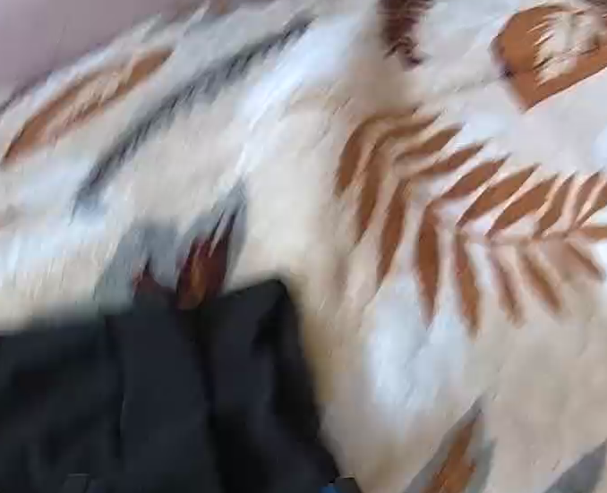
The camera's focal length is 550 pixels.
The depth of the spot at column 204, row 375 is 7.2 inches.
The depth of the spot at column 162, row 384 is 7.2 inches.
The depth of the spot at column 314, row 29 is 15.0 inches.
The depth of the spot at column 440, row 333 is 7.5 inches.
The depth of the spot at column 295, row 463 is 5.9 inches.
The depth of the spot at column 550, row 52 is 12.6 inches.
